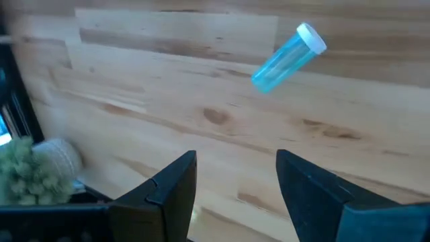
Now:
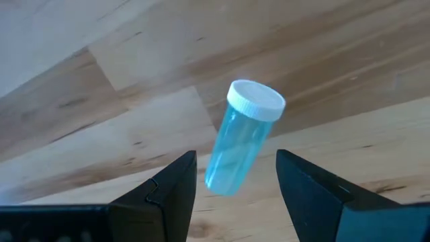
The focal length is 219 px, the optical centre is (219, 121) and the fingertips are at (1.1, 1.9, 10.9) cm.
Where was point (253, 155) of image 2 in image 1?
[283, 78]
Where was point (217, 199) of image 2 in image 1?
[245, 99]
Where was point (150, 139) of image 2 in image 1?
[228, 39]
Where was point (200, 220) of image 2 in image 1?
[224, 111]
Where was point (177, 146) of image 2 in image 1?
[242, 51]
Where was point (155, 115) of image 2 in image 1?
[242, 24]
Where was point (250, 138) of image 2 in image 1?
[292, 65]
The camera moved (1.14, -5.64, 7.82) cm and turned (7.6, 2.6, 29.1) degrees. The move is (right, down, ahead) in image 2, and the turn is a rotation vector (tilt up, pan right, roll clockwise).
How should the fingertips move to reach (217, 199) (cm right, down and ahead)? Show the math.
In image 1: (245, 99)
Lens distortion: small
Without the rotation = (245, 99) rotated by (-7.6, -2.6, -29.1) degrees = (229, 120)
Shift in y = 120 - 199 = -79 px
Pixels from centre = 120 - 121 = -1 px
Depth = (focal length * move down - pixels from centre * move ahead) / shift = (219 * (-5.64) - (-1) * 7.82) / (-79) = (-1235.16 - (-7.82)) / (-79) = -1227.34 / (-79) = 15.5 cm
Right of the camera = (x - centre x) * depth / focal length = (217 - 219) * 15.5 / 219 = -0.1 cm
Down from the camera = (y - centre y) * depth / focal length = (199 - 121) * 15.5 / 219 = 5.5 cm
From the fingertips = (right, down, depth) - fingertips = (-0.1, 5.5, 15.5) - (1.1, 1.9, 10.9) = (-1.2, 3.6, 4.6) cm
Between the fingers? no
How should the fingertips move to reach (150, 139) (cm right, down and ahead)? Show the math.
In image 1: (228, 39)
Lens distortion: small
Without the rotation = (228, 39) rotated by (-7.6, -2.6, -29.1) degrees = (186, 77)
Shift in y = 77 - 139 = -62 px
Pixels from centre = 77 - 121 = -44 px
Depth = (focal length * move down - pixels from centre * move ahead) / shift = (219 * (-5.64) - (-44) * 7.82) / (-62) = (-1235.16 - (-344.08)) / (-62) = -891.08 / (-62) = 14.4 cm
Right of the camera = (x - centre x) * depth / focal length = (150 - 219) * 14.4 / 219 = -4.5 cm
Down from the camera = (y - centre y) * depth / focal length = (139 - 121) * 14.4 / 219 = 1.2 cm
From the fingertips = (right, down, depth) - fingertips = (-4.5, 1.2, 14.4) - (1.1, 1.9, 10.9) = (-5.6, -0.7, 3.5) cm
Between the fingers? no
